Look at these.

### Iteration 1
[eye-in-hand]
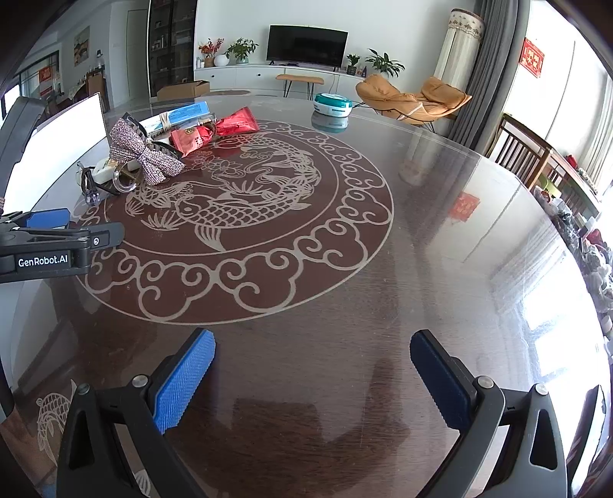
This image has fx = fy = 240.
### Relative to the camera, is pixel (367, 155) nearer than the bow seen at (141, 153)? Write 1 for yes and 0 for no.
0

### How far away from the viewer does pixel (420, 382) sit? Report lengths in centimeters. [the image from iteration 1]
11.3 cm

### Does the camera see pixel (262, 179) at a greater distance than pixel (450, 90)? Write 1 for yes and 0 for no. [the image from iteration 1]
0


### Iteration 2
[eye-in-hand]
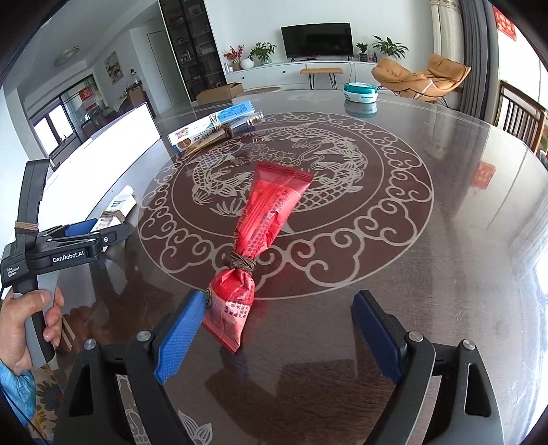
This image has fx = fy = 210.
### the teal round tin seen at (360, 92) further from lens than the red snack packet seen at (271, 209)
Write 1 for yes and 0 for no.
1

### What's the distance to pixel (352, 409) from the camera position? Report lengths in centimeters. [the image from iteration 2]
7.9 cm

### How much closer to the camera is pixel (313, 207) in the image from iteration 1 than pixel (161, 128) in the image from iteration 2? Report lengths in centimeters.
28.9 cm

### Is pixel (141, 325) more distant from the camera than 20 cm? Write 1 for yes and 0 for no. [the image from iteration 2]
0

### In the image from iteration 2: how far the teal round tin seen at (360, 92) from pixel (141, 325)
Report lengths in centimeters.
48.1 cm

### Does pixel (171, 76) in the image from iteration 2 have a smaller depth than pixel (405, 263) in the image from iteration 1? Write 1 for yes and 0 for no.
0

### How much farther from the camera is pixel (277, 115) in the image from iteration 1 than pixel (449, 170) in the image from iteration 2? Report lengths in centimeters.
16.2 cm

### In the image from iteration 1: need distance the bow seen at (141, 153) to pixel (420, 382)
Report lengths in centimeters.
27.4 cm

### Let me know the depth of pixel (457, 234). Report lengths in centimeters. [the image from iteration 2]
13.0 cm

